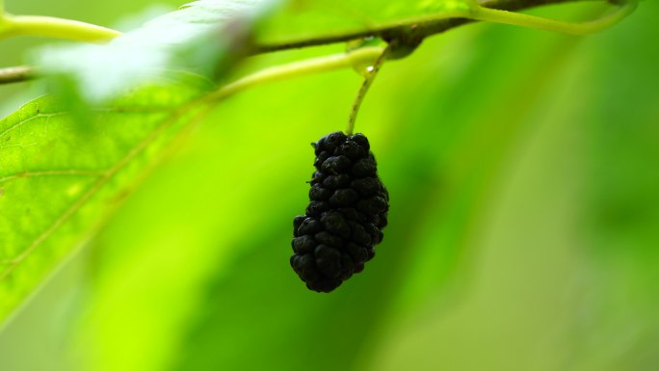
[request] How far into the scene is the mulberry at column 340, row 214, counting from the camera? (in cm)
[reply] 15.0
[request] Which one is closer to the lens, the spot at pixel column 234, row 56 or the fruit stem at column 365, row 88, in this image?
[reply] spot at pixel column 234, row 56
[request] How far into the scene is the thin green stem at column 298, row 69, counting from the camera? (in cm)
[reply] 17.6
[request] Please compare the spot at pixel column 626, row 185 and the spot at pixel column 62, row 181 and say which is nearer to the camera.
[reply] spot at pixel column 62, row 181
